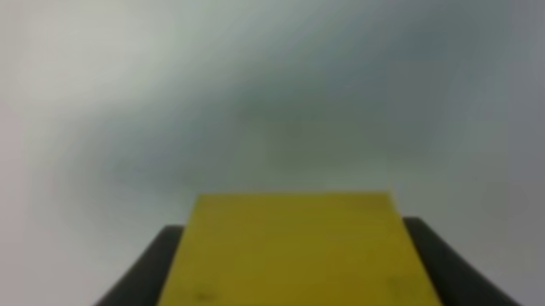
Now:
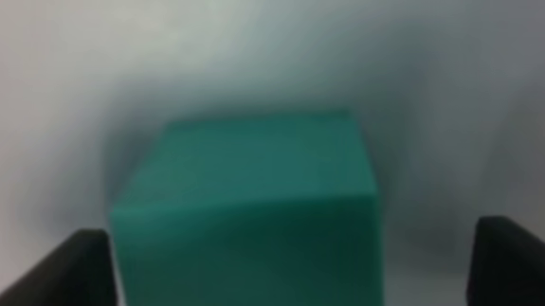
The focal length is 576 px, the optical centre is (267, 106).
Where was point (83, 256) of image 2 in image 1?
on the gripper
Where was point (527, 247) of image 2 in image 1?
on the gripper
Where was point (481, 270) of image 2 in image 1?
on the gripper
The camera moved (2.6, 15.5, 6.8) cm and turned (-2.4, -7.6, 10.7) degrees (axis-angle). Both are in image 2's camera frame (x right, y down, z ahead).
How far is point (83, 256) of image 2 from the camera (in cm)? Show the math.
In image 1: it moves with the camera, so can't triangulate
Estimated depth ≈ 10.4 cm
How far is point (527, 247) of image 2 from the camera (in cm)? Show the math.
In image 1: it moves with the camera, so can't triangulate
Estimated depth ≈ 10.1 cm
